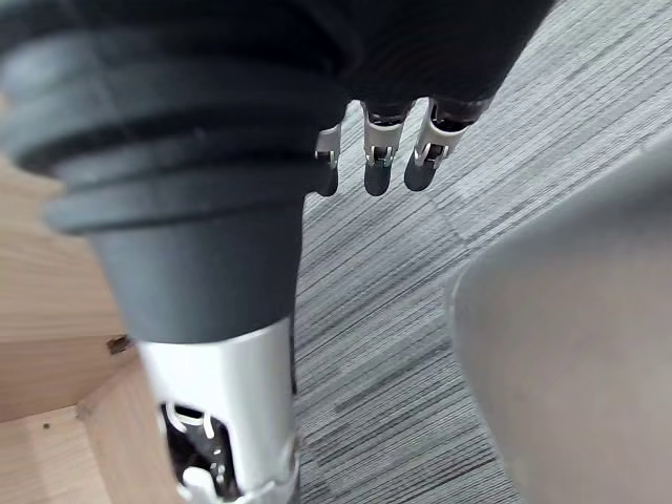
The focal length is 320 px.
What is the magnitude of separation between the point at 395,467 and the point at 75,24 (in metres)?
0.70

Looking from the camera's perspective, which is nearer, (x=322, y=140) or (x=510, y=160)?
(x=322, y=140)

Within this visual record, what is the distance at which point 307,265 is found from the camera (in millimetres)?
694

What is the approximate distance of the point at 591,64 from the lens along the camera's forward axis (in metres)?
0.55

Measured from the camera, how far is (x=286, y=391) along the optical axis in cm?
6.4

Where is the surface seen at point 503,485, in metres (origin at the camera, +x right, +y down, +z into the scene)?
(0.294, 0.369, 0.521)

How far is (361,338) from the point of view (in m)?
0.63

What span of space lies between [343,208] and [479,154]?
278 mm

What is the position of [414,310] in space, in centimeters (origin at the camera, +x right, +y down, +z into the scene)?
(16.7, 8.9, 60.6)

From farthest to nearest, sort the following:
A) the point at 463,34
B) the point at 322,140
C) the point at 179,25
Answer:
the point at 322,140
the point at 463,34
the point at 179,25

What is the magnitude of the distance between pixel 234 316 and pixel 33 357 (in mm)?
613

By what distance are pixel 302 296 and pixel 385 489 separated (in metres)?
0.40

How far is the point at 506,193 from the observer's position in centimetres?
57.5

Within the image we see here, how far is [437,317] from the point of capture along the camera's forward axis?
1.935 feet

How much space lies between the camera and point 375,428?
604mm

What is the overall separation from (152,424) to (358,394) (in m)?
0.43

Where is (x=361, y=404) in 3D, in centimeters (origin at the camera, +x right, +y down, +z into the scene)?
(6.8, 27.5, 61.8)

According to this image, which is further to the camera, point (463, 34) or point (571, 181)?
point (571, 181)

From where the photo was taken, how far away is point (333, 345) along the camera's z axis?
0.65 m

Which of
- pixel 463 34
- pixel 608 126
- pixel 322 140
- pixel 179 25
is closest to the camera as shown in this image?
pixel 179 25

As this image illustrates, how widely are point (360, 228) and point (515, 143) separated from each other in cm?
32.2

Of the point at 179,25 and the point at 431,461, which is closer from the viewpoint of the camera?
the point at 179,25

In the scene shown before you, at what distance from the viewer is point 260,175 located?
0.05 metres
